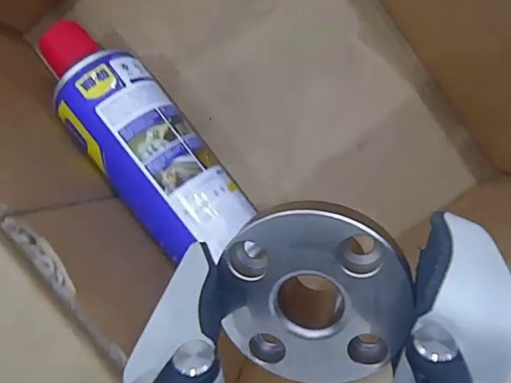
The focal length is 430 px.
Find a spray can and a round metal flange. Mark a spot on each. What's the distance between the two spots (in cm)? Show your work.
Spray can: pixel (110, 102), depth ≈ 25.6 cm
Round metal flange: pixel (302, 313), depth ≈ 11.5 cm
Difference in the image plane ≈ 15.6 cm
Depth difference = 25.6 − 11.5 = 14.1 cm
Straight-line distance = √(difference in the image plane² + depth difference²) = √(15.6² + 14.1²) = 21.0 cm
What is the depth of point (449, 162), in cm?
30.6
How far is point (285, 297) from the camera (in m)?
0.11
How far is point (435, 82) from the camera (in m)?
0.30
